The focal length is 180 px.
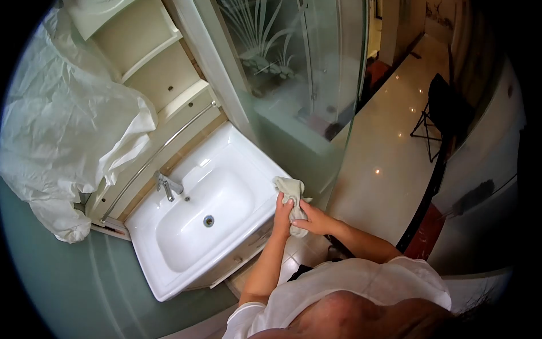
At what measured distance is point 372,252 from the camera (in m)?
0.341

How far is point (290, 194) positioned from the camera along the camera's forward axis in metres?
0.474

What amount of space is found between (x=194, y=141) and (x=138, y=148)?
32.6 cm

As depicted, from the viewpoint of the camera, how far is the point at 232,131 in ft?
2.665

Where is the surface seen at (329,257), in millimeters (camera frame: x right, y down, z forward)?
(466, 692, 1202)

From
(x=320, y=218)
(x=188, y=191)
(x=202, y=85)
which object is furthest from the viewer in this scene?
(x=188, y=191)

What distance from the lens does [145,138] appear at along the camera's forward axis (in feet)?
1.538

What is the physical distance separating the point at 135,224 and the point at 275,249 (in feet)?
2.549

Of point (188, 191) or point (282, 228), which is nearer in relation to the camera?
point (282, 228)

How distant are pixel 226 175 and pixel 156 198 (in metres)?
0.407

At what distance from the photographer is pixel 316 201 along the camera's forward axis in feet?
3.619

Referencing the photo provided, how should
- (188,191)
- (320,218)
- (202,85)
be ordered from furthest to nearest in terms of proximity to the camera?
(188,191) > (202,85) > (320,218)

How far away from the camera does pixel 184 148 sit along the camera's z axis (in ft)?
2.512

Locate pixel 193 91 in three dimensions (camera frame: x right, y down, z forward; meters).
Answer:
(-0.269, -0.274, 0.528)

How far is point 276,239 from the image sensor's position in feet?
1.462

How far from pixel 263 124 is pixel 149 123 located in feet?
1.830

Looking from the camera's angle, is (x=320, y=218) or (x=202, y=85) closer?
(x=320, y=218)

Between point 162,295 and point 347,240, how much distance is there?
2.475ft

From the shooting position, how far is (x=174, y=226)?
0.766 meters

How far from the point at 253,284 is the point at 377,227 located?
1.861 m

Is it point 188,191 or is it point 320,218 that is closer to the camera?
point 320,218

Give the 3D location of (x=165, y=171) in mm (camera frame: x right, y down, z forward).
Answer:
(-501, 10, 730)

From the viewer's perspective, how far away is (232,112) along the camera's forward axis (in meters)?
0.744
